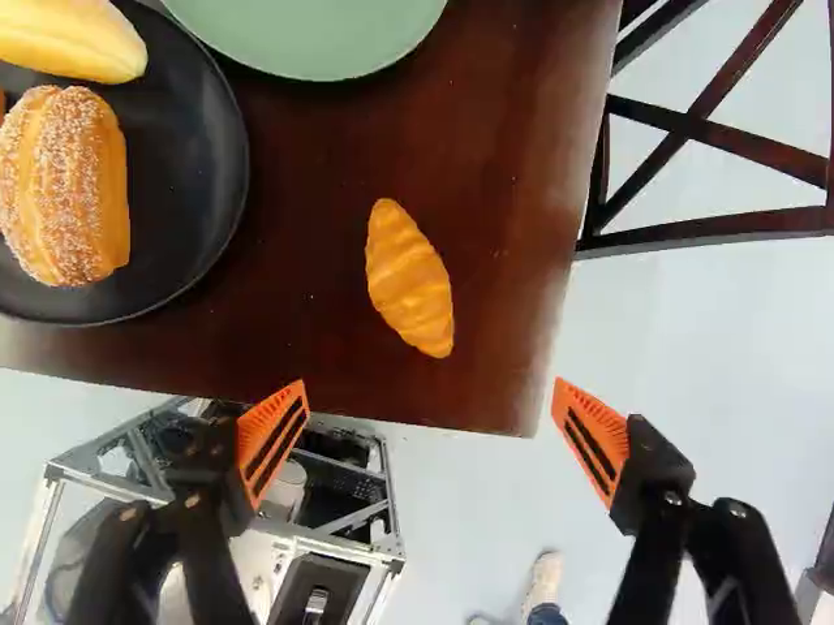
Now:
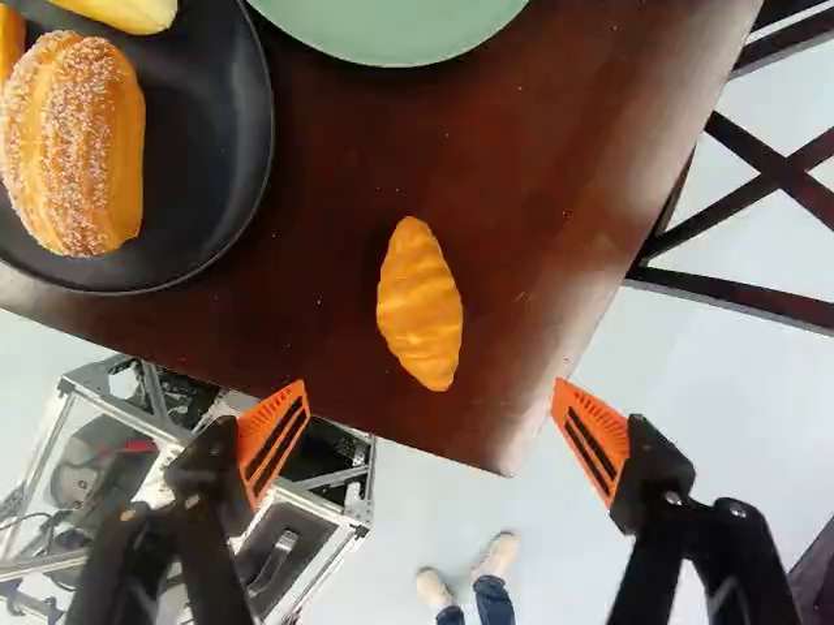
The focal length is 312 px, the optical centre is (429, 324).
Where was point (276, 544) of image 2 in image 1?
[307, 609]
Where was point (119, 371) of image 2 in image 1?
[107, 451]
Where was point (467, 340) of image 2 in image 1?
[457, 306]
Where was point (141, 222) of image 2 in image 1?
[130, 250]
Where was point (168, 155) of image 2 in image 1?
[151, 187]
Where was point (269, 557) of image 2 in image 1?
[302, 622]
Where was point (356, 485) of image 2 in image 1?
[379, 522]
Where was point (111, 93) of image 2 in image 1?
[98, 127]
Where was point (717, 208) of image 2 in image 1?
[643, 171]
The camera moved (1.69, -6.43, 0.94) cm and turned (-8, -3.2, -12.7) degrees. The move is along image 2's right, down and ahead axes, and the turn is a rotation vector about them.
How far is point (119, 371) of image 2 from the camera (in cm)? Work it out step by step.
Match in image 1: (107, 451)
Lens distortion: too large to triangulate
Depth ~ 52.2 cm
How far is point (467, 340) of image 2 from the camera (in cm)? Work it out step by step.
Match in image 1: (457, 306)
Lens distortion: small
With the camera's turn undone = (457, 306) rotated by (8, 3.2, 12.7) degrees = (483, 270)
Disparity in y = 270 - 340 = -70 px
Pixels from centre = 270 - 324 = -54 px
Depth = (focal length * move down - pixels from centre * move ahead) / disparity = (312 * (-6.43) - (-54) * 0.94) / (-70) = (-2006.16 - (-50.76)) / (-70) = -1955.4 / (-70) = 27.9 cm
